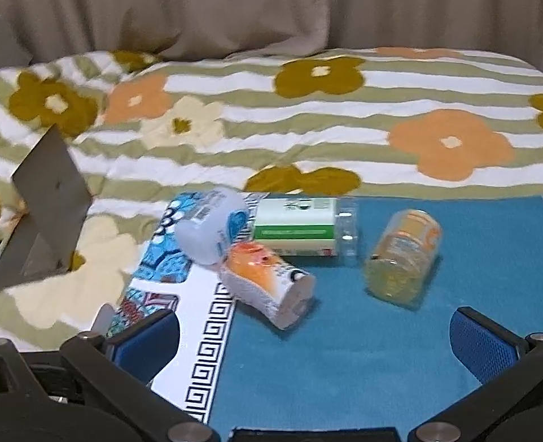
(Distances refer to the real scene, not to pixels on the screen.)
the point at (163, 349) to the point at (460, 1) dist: 159.6cm
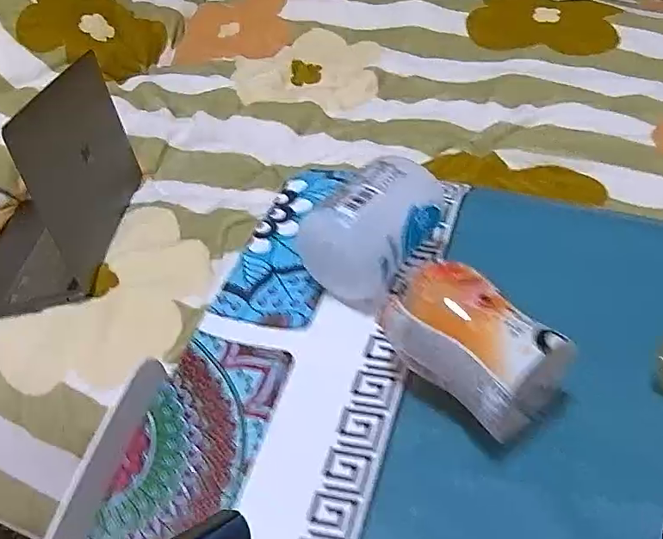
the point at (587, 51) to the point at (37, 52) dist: 94.6cm
